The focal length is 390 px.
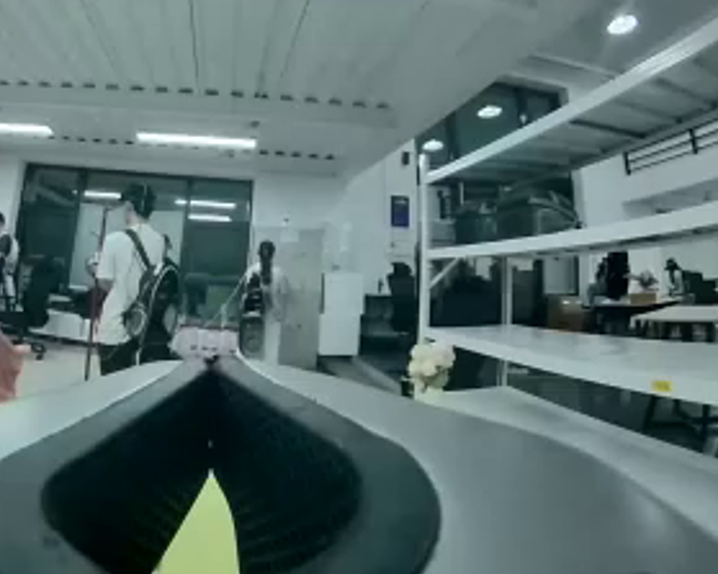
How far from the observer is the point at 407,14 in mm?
2141

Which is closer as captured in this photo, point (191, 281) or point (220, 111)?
point (220, 111)

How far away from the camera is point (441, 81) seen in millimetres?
2978

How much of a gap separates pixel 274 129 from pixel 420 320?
2890 mm

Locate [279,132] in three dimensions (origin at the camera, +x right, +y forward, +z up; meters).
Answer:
(-0.853, 4.206, 1.755)

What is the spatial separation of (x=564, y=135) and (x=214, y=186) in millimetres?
4502

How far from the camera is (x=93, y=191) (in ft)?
13.658

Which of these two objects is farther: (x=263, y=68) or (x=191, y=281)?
(x=191, y=281)

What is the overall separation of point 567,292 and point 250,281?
5.860 metres

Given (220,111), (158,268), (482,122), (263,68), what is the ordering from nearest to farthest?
(158,268) → (263,68) → (220,111) → (482,122)

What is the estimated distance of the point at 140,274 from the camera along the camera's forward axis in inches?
71.12

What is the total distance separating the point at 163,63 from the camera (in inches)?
94.94

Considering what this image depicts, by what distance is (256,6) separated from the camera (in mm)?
1898

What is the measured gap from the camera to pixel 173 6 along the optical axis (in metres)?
1.761

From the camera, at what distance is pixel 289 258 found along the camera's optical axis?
488.5cm

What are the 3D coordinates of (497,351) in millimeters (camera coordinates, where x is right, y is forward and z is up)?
(582, 1765, -277)

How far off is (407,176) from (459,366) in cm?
378.1

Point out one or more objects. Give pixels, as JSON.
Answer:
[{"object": "point", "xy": [196, 562]}]
